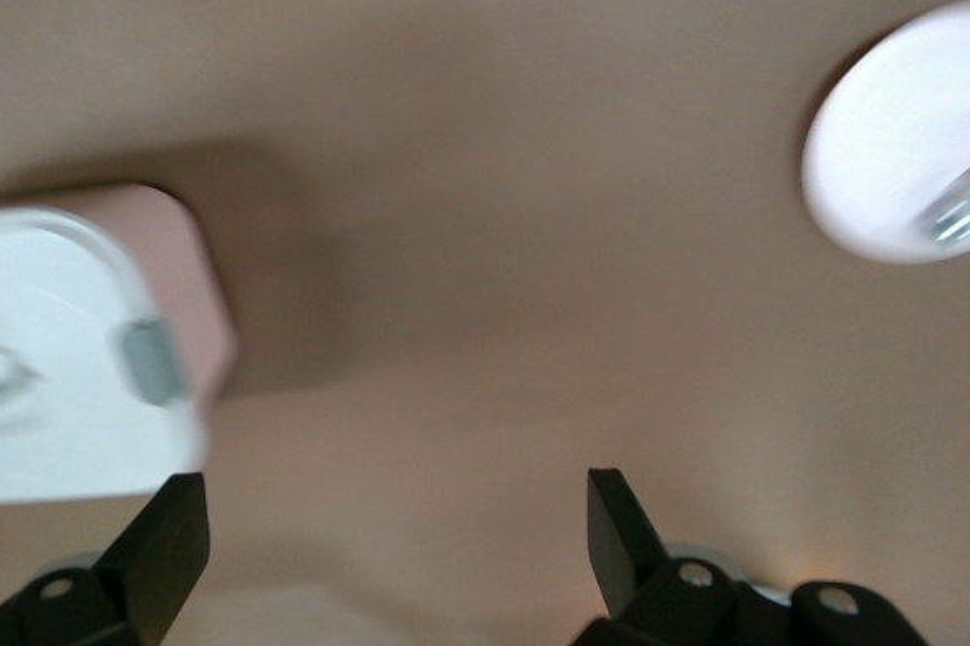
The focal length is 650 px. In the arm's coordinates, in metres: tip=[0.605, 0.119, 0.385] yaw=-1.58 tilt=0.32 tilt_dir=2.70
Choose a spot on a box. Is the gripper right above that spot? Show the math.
Box: at (20, 364)
Going straight down, the gripper lands at: (487, 132)
Gap right in the picture ≈ -0.323 m
Gap up in the picture ≈ -0.136 m
Picture right, in the arm's axes = (cos(yaw), sin(yaw)) = (cos(-1.58), sin(-1.58)) = (-0.009, -1.000)
Picture up, in the arm's axes = (-sin(yaw), cos(yaw)) = (1.000, -0.009)
Move = gap right × picture right + gap up × picture up = -0.323 × (-0.009, -1.000) + (-0.136) × (1.000, -0.009) = (-0.133, 0.324) m
Target = tip + move = (0.605, 0.119) + (-0.133, 0.324) = (0.472, 0.443) m
Distance to move = √((-0.133)² + 0.324²) = 0.350 m
Lined up (within 0.02 m)? 0.350 ≥ 0.02, so no
